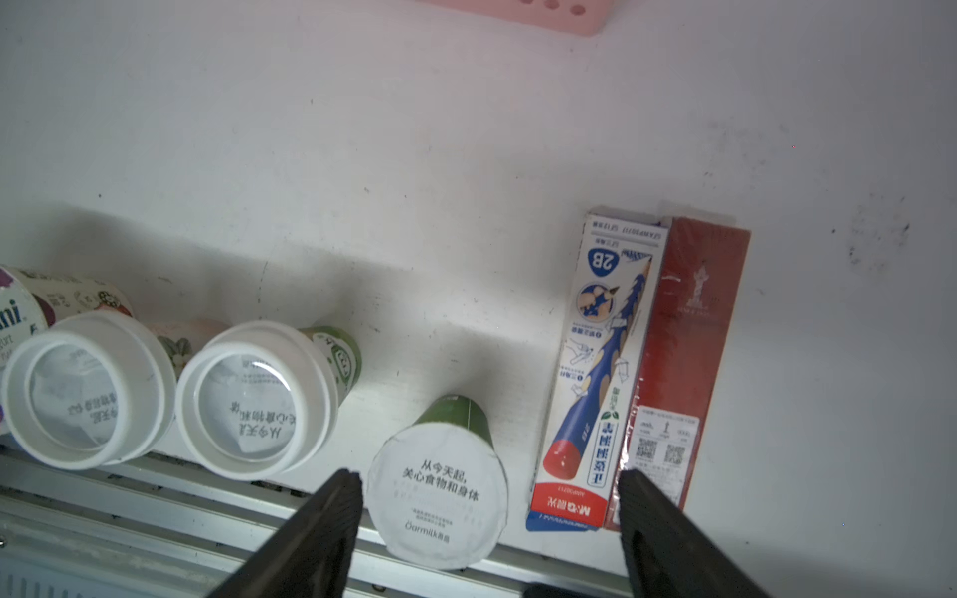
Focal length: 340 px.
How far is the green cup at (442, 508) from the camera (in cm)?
14.9
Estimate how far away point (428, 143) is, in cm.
21.6
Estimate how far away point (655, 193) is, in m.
0.215
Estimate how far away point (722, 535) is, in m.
0.231
